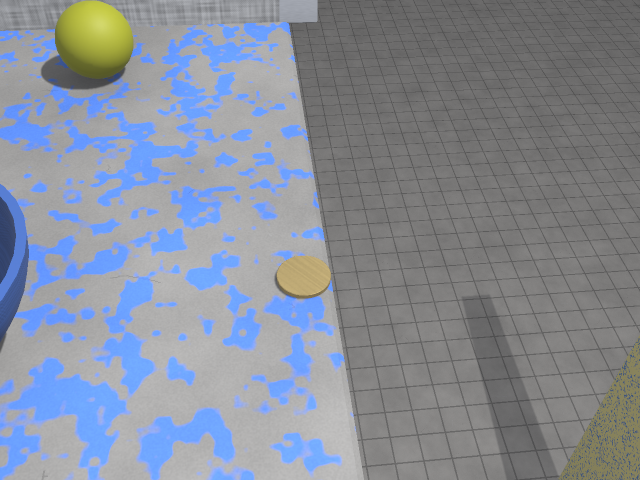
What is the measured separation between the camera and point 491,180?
158.7 centimetres

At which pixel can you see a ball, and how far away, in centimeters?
(94,39), 30.6 centimeters

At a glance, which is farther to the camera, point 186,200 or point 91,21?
point 91,21

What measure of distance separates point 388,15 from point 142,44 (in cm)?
193.7

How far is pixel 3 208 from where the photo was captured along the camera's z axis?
8.39 inches

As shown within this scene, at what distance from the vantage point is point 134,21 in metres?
0.64

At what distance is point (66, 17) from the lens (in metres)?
0.31

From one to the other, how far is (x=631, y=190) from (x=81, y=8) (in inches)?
59.44

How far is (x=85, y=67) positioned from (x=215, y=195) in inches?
3.91

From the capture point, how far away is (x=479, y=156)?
1652 millimetres

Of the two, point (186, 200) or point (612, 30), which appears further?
point (612, 30)

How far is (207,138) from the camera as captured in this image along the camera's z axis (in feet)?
0.98

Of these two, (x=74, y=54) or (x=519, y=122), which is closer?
(x=74, y=54)

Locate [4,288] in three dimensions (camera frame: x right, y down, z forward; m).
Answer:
(-0.085, 0.013, 0.185)

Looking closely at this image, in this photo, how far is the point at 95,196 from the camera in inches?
10.61

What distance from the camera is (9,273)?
0.619ft

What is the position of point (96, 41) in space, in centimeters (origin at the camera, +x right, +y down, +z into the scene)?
(-10.0, -8.9, 30.6)

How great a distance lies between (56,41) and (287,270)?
0.542ft
